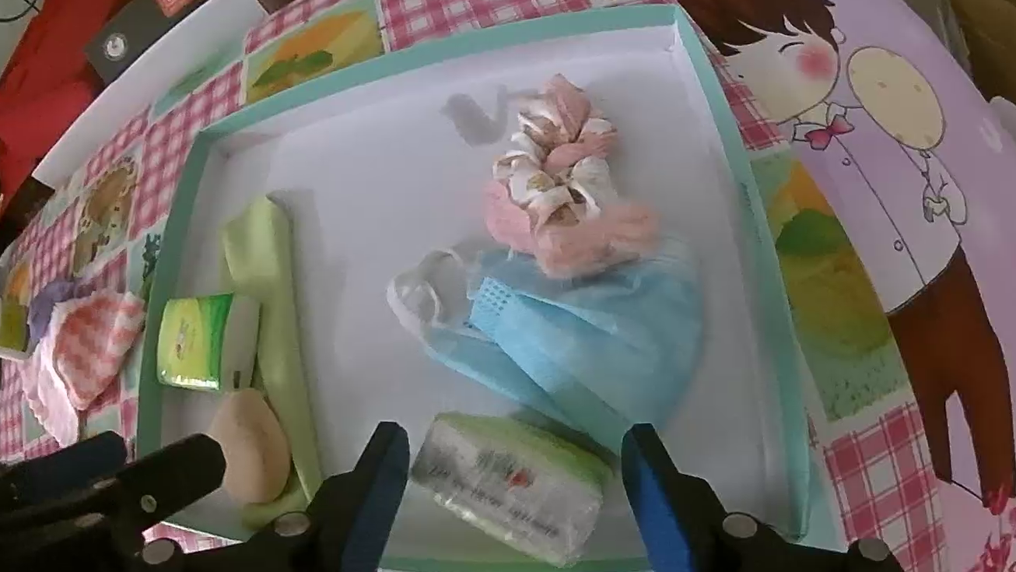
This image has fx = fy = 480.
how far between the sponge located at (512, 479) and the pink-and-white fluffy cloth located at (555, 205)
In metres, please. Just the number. 0.090
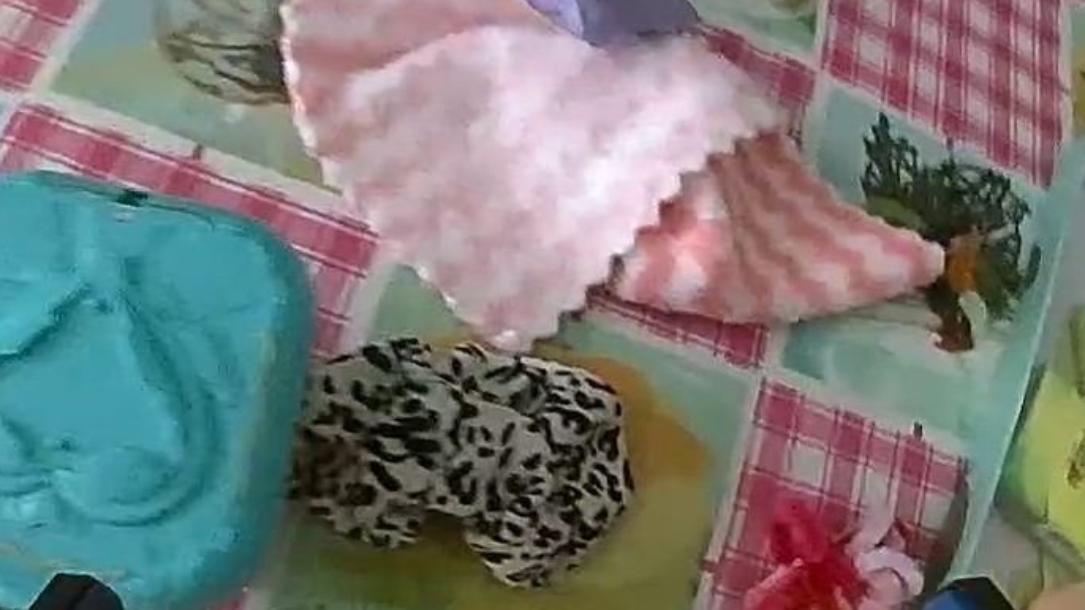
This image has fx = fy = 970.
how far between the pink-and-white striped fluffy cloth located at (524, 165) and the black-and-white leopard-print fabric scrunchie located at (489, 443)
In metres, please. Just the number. 0.094
